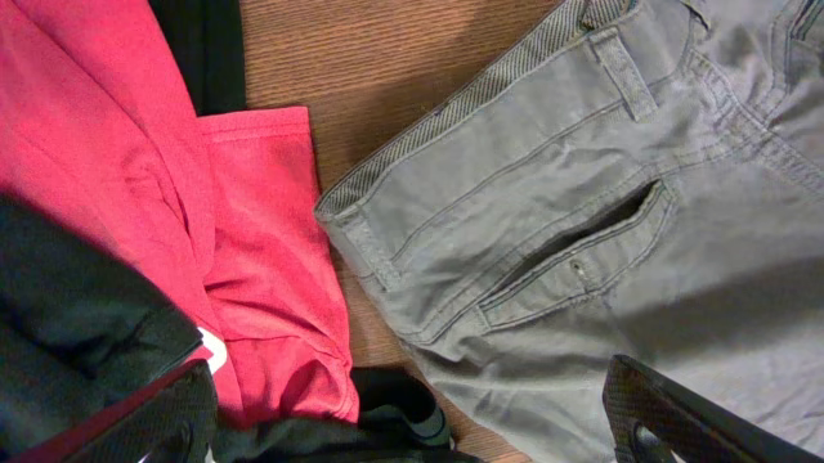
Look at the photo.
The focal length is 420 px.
1. Left/right offset of the grey cloth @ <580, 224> with respect to the end effector? In cm, please. Reply in plain English.
The left/right gap between the gripper fingers and the grey cloth measures 9.4 cm to the right.
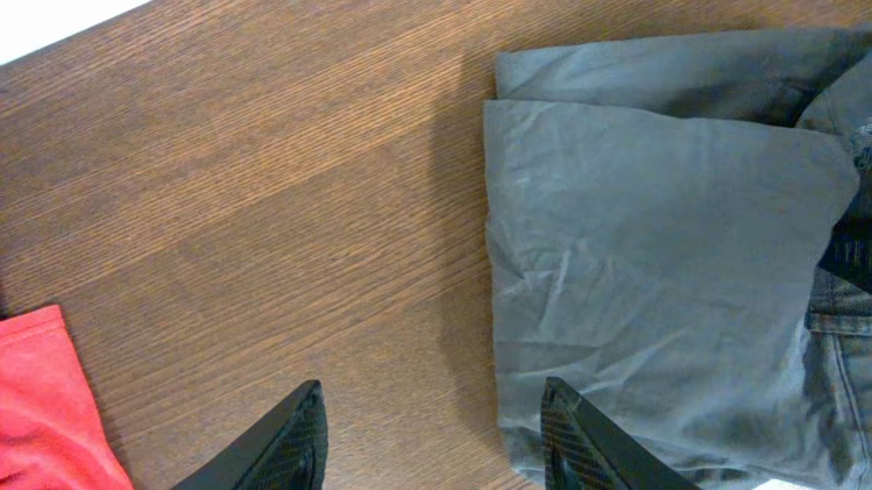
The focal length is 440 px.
2. Left/right offset of the grey cloth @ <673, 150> with respect to the end effector? In cm, please. Reply in plain English.
The left/right gap between the gripper fingers and the grey cloth measures 13.8 cm to the right.
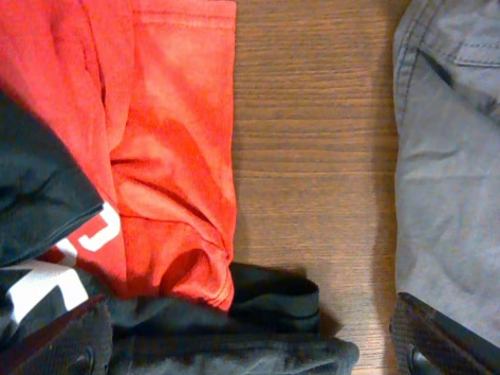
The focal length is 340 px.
3. Left/right offset of the grey cloth @ <493, 56> with respect to the end effector? In cm, please. Reply in plain English.
The left/right gap between the gripper fingers and the grey cloth @ <493, 56> measures 13.8 cm to the right.
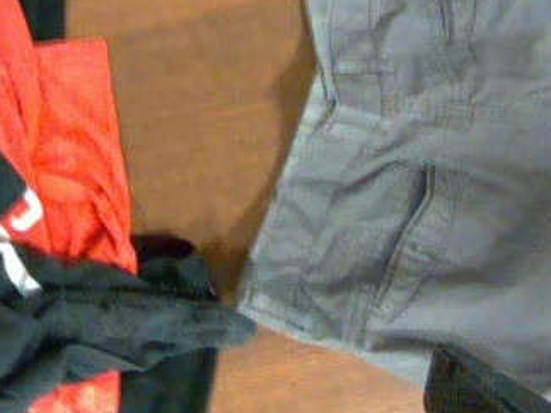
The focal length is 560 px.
4. Left/right offset of the grey cloth @ <507, 221> with respect to the end effector? In cm, please. Reply in plain English.
The left/right gap between the gripper fingers and the grey cloth @ <507, 221> measures 23.5 cm to the right.
